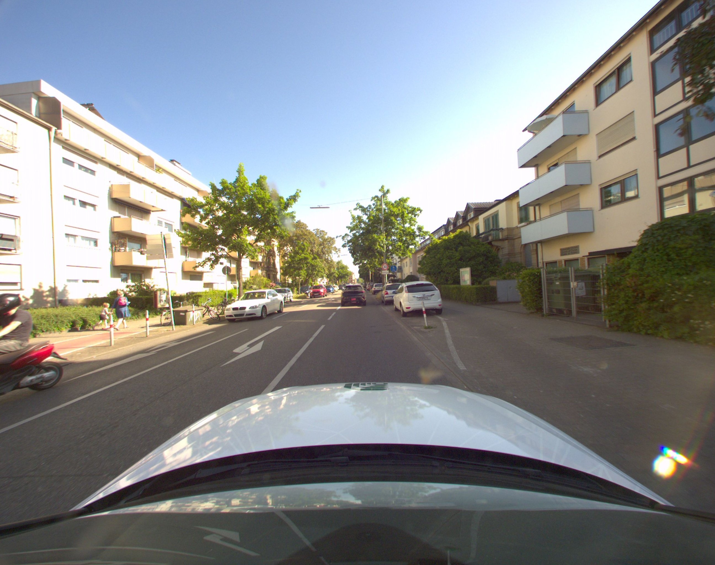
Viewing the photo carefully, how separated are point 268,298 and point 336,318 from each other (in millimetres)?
4851

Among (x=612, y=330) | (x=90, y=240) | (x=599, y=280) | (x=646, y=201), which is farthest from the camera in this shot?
(x=90, y=240)

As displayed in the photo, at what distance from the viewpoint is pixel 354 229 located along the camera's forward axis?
27.1m

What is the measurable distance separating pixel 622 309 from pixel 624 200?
438 inches

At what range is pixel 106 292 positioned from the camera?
68.4 feet

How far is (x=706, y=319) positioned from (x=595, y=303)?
215 centimetres

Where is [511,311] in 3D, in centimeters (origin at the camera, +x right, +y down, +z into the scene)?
(583, 118, 1046)

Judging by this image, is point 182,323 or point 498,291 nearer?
point 182,323

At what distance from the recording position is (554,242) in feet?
59.4

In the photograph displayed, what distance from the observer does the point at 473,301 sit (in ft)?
47.0

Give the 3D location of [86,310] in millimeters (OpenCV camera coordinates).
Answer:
(-12961, 1354, 12579)

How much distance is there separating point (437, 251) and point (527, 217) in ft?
24.5

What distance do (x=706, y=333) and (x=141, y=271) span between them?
107 feet

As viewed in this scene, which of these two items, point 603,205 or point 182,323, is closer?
point 182,323

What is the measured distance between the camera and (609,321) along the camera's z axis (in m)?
6.61

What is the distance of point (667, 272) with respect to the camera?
5.48 meters

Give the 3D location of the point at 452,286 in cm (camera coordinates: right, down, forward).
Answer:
(580, 35, 1726)

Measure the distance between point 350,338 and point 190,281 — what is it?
1213 inches

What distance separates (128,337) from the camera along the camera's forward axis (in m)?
9.67

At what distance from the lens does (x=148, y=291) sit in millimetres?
19449

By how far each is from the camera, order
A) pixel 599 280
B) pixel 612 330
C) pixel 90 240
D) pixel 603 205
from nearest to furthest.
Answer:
pixel 612 330 < pixel 599 280 < pixel 603 205 < pixel 90 240

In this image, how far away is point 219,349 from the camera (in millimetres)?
6815

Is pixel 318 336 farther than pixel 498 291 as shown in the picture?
No
